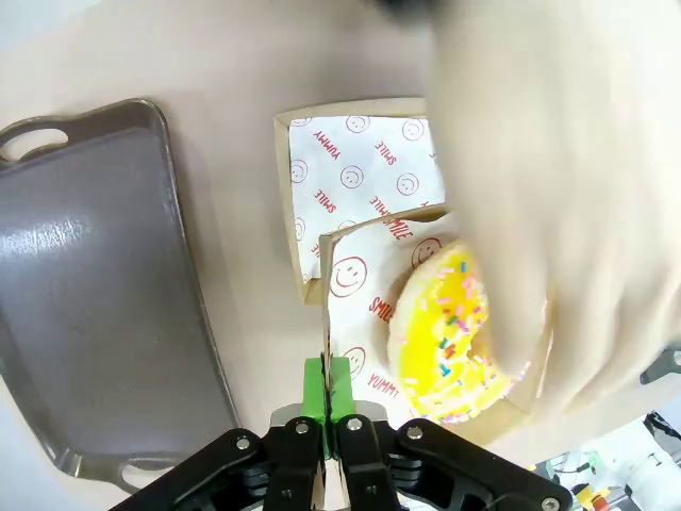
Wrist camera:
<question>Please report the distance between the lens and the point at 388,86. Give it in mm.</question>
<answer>Somewhere near 276 millimeters.</answer>
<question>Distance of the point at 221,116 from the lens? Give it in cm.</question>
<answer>Roughly 27.3 centimeters.</answer>
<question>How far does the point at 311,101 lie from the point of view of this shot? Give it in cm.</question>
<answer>Close to 27.6 centimeters.</answer>
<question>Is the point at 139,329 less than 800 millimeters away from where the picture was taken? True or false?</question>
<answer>true</answer>
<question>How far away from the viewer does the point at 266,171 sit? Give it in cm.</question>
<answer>Approximately 28.9 centimeters.</answer>
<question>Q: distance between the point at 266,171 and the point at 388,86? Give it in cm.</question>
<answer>11.6 centimeters or so.</answer>
